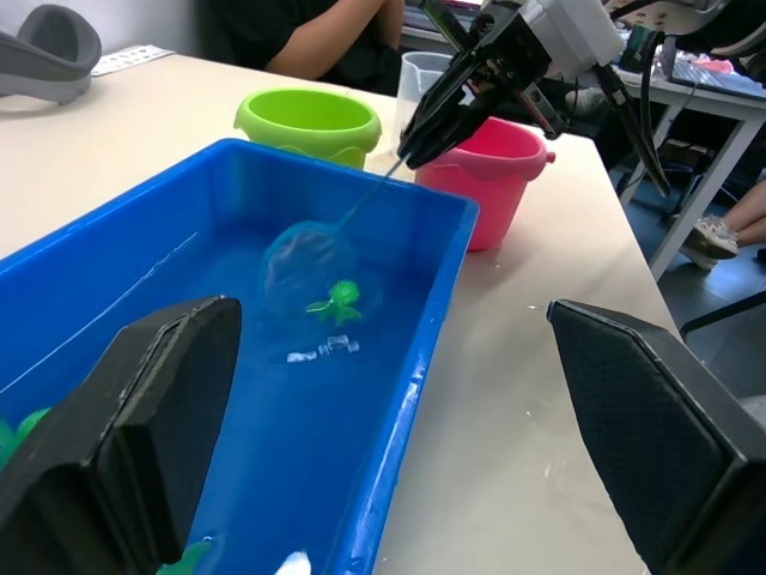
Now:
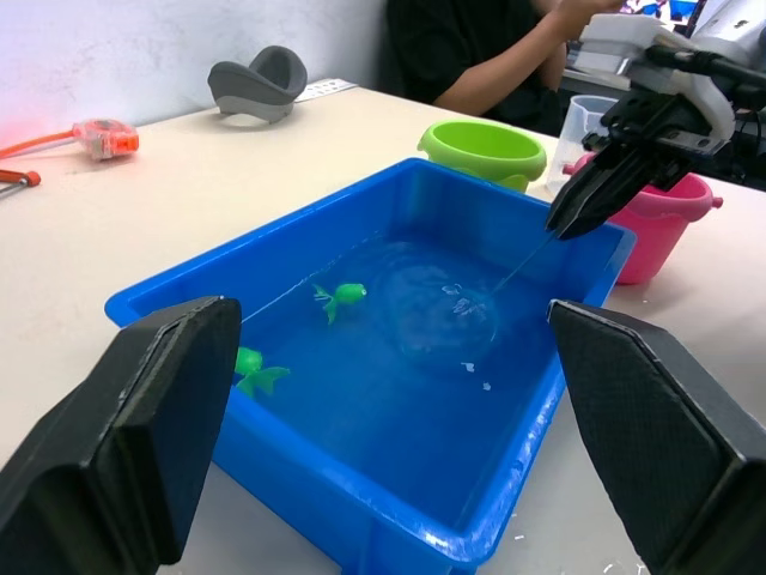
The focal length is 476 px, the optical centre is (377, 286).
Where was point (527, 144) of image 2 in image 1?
[358, 111]
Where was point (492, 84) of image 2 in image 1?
[327, 44]
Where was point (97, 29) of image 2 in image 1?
out of view
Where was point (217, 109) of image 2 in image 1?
out of view
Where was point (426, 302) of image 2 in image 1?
[262, 309]
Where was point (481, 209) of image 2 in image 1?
[313, 190]
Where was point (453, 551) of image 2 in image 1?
out of view
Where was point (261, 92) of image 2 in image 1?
[37, 66]
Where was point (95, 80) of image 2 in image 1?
out of view
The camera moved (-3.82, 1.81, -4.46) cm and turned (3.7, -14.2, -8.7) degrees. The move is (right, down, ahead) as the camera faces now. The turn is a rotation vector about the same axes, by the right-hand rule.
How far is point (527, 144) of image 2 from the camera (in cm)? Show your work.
Same point in image 1: (358, 111)
Lens distortion: small
Without the rotation = (358, 111) rotated by (-3.7, 14.2, 8.7) degrees = (501, 149)
Shift in x = 501 - 527 = -26 px
Pixels from centre = 501 - 377 = 124 px
Depth = (focal length * move right - pixels from centre * move ahead) / shift = (476 * (-3.82) - 124 * (-4.46)) / (-26) = (-1818.32 - (-553.04)) / (-26) = -1265.28 / (-26) = 48.7 cm
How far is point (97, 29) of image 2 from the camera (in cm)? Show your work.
Same point in image 1: out of view, so can't triangulate
Estimated depth ~ 60.6 cm
